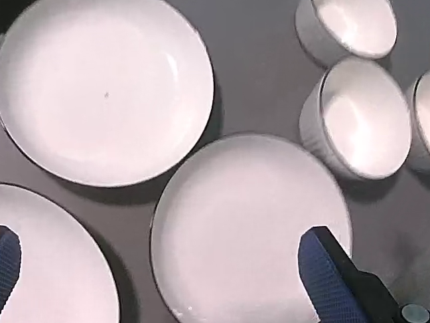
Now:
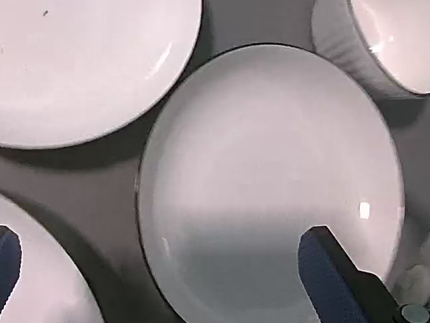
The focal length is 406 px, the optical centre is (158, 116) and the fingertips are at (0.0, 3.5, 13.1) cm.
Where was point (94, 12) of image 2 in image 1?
[140, 97]
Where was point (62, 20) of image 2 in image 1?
[118, 99]
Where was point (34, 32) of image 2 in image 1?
[99, 105]
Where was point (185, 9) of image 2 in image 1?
[200, 102]
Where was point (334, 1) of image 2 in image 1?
[313, 104]
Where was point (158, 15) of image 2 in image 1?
[182, 104]
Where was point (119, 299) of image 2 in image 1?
[131, 299]
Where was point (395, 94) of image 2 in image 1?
[352, 177]
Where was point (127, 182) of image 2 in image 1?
[146, 219]
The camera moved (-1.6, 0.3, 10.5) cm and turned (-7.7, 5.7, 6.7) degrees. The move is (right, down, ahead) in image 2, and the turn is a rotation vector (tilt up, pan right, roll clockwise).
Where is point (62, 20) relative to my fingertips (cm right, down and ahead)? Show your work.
Match in image 1: (118, 99)
Lens distortion: too large to triangulate
Estimated depth ≈ 21.6 cm
Right of the camera ≈ -5.4 cm
Down from the camera ≈ -5.3 cm
From the fingertips = (right, down, depth) − fingertips = (-5.4, -5.3, 21.6) − (0.0, 3.5, 13.1) = (-5.4, -8.8, 8.5) cm
Between the fingers? no
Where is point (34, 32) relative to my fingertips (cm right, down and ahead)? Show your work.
Match in image 1: (99, 105)
Lens distortion: too large to triangulate
Estimated depth ≈ 21.1 cm
Right of the camera ≈ -6.8 cm
Down from the camera ≈ -4.6 cm
From the fingertips = (right, down, depth) − fingertips = (-6.8, -4.6, 21.1) − (0.0, 3.5, 13.1) = (-6.8, -8.1, 8.0) cm
Between the fingers? no
